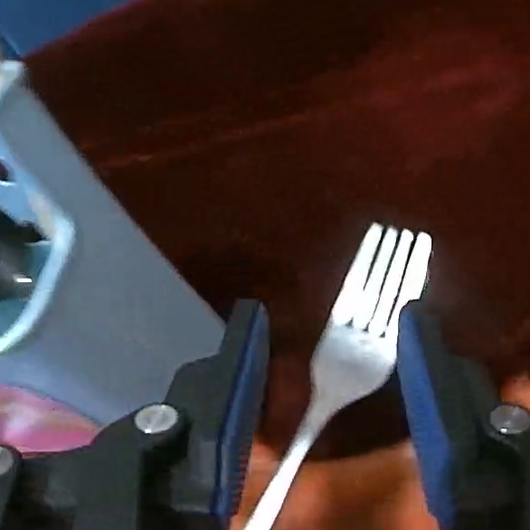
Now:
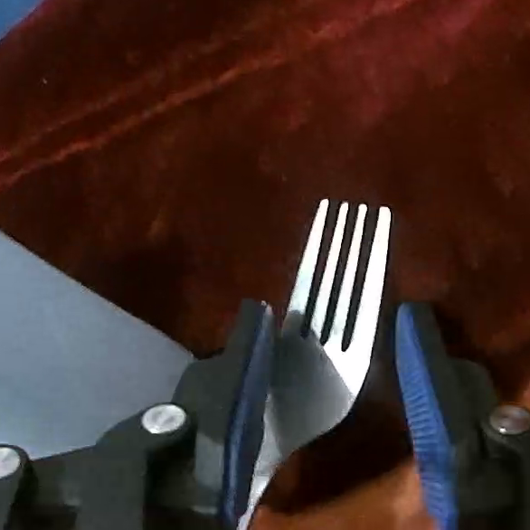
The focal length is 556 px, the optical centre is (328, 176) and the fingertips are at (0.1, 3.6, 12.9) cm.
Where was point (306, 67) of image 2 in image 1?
[361, 122]
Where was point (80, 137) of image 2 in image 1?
[141, 149]
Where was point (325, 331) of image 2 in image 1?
[368, 323]
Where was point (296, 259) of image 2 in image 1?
[345, 269]
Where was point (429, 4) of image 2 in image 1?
[469, 89]
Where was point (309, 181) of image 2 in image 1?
[360, 210]
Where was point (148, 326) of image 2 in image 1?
[211, 312]
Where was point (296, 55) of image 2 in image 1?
[352, 112]
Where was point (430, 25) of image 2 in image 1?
[467, 104]
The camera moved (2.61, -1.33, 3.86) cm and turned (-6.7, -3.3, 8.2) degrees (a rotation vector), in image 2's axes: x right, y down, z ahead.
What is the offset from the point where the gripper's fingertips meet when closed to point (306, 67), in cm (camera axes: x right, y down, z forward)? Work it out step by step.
In image 1: (361, 122)
Lens distortion: small
With the camera's turn undone = (361, 122) rotated by (6.7, 3.3, -8.2) degrees = (381, 48)
Shift in x = 381 - 306 = 75 px
Pixels from centre = 381 - 328 = 53 px
Depth = (focal length × move right - pixels from centre × move ahead) / shift = (556 × 2.61 - 53 × 3.86) / 75 = (1451.16 - 204.58) / 75 = 1246.58 / 75 = 16.6 cm
Right of the camera = (x - centre x) × depth / focal length = (306 - 328) × 16.6 / 556 = -0.7 cm
Down from the camera = (y - centre y) × depth / focal length = (67 - 176) × 16.6 / 556 = -3.3 cm
From the fingertips = (right, down, depth) - fingertips = (-0.7, -3.3, 16.6) - (0.1, 3.6, 12.9) = (-0.8, -6.9, 3.7) cm
Between the fingers? no
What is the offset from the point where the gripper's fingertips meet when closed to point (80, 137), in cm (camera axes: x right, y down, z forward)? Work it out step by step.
In image 1: (141, 149)
Lens distortion: too large to triangulate
Depth by eye ≈ 22.1 cm
Right of the camera ≈ -10.6 cm
Down from the camera ≈ -1.7 cm
From the fingertips = (right, down, depth) - fingertips = (-10.6, -1.7, 22.1) - (0.1, 3.6, 12.9) = (-10.7, -5.3, 9.2) cm
Between the fingers? no
